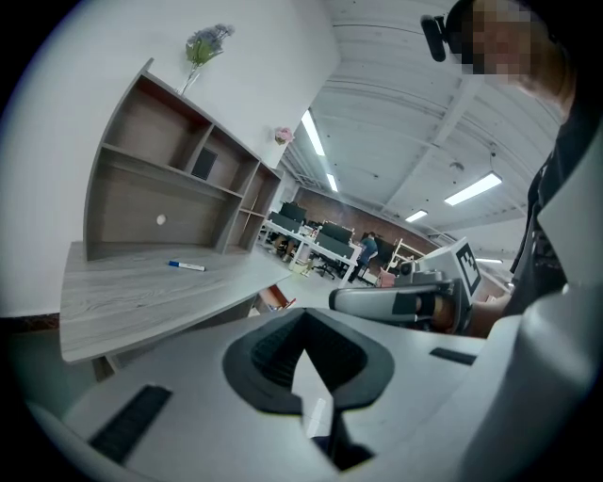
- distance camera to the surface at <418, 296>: 10 cm.
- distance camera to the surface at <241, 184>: 59 cm.
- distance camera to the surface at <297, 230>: 226 cm.
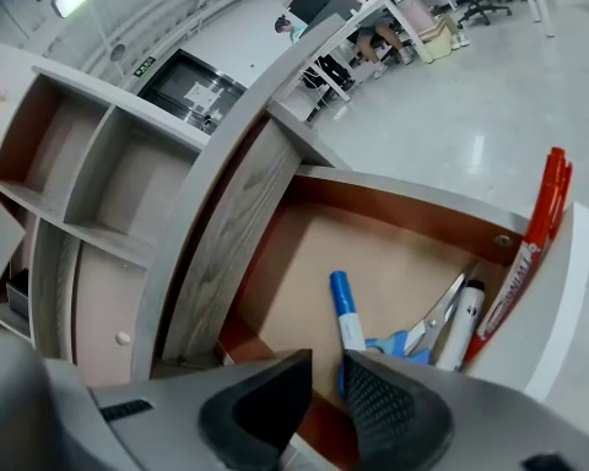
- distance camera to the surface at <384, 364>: 7 cm.
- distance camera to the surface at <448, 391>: 4 cm.
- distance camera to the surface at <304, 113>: 243 cm.
